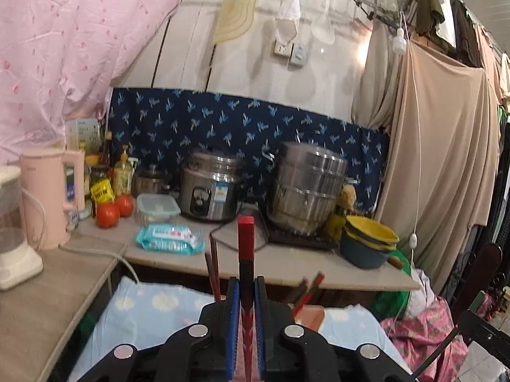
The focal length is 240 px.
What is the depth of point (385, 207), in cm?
113.6
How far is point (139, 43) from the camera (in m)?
0.869
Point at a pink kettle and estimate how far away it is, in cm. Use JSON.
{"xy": [51, 196], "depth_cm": 44.6}
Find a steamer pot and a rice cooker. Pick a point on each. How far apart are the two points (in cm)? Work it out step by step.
Steamer pot: at (305, 188), depth ≈ 81.9 cm
Rice cooker: at (212, 188), depth ≈ 86.9 cm
Gap across the image ≈ 32.6 cm
Depth gap = 86.9 − 81.9 = 5.0 cm
Straight-line distance = √(gap across the image² + depth gap²) = √(32.6² + 5.0²) = 33.0 cm
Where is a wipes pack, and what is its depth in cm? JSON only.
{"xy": [170, 237], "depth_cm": 67.5}
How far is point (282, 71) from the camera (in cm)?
109.0
